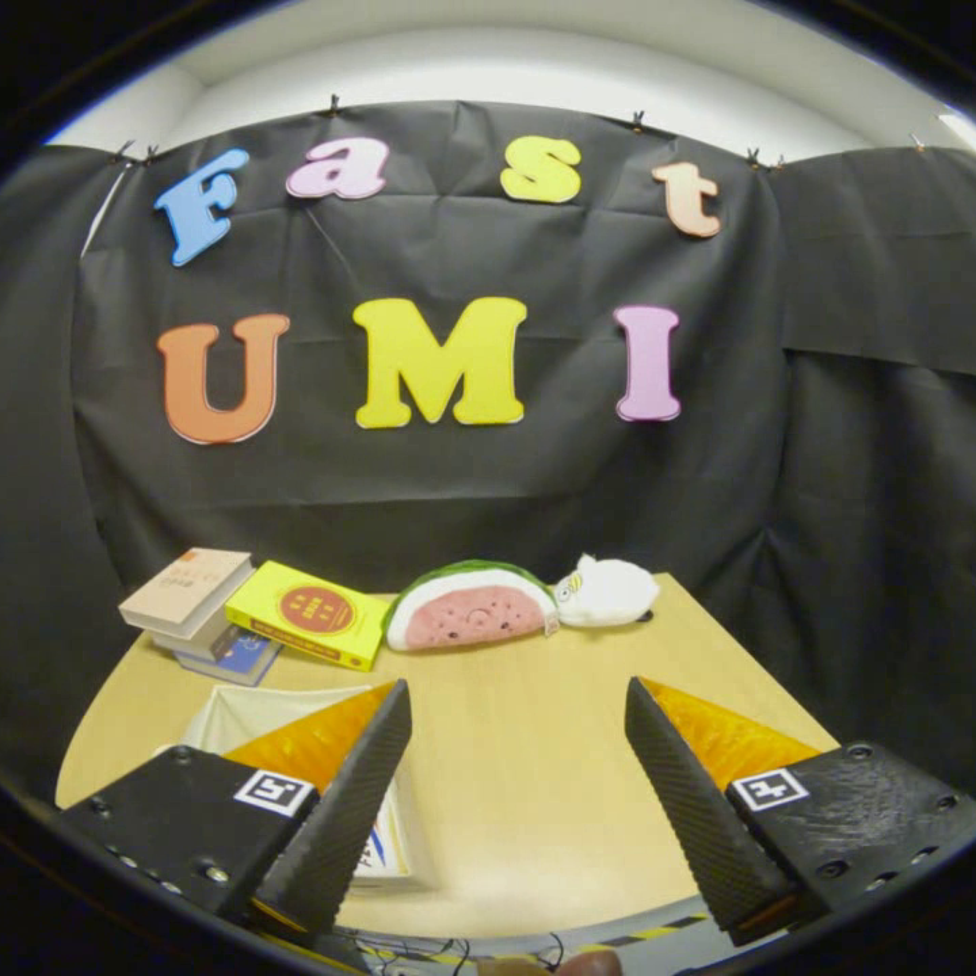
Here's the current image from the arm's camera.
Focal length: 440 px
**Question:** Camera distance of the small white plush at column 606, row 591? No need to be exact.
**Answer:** 74 centimetres.

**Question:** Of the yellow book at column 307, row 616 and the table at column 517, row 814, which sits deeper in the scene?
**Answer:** The yellow book.

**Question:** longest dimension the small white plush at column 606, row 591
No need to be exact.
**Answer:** 19 centimetres.

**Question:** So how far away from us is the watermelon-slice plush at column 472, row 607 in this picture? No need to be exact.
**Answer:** 68 centimetres.

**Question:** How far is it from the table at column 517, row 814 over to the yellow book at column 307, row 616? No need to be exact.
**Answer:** 47 centimetres.

